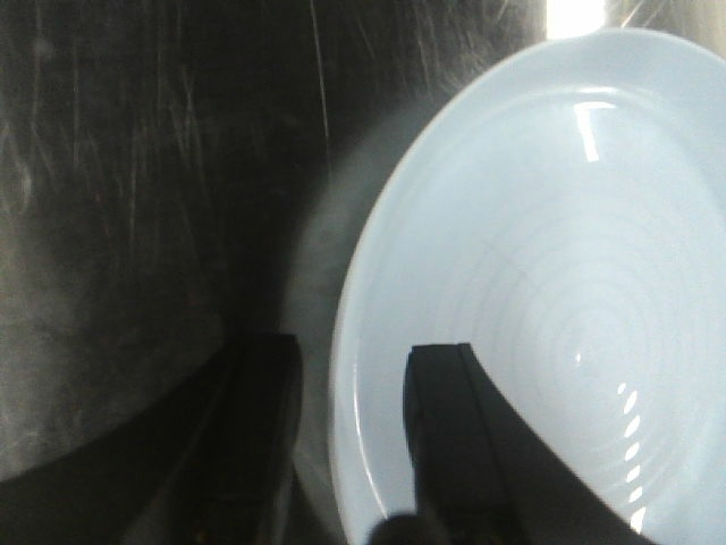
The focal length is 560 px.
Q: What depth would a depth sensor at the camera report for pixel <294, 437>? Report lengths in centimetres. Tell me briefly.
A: The camera is separated from pixel <294, 437> by 10.3 centimeters.
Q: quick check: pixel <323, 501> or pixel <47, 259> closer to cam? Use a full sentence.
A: When pixel <323, 501> and pixel <47, 259> are compared by distance to the camera, the closer is pixel <47, 259>.
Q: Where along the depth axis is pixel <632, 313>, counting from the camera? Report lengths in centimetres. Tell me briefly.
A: The camera sees pixel <632, 313> at a depth of 17.6 centimeters.
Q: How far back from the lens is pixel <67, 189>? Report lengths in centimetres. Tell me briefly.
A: Pixel <67, 189> sits 11.9 centimeters from the camera.
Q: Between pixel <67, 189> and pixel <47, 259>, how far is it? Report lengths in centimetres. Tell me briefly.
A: Between pixel <47, 259> and pixel <67, 189>, the distance is 1.5 centimeters.
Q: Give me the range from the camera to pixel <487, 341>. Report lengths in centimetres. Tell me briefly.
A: The camera is separated from pixel <487, 341> by 15.7 centimeters.
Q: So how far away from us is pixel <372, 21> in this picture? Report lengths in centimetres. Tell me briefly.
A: The range from the camera to pixel <372, 21> is 14.4 centimeters.
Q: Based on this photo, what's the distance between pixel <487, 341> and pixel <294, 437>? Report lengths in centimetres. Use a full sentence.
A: In the real scene, pixel <487, 341> and pixel <294, 437> are separated by 7.4 centimeters, point to point.
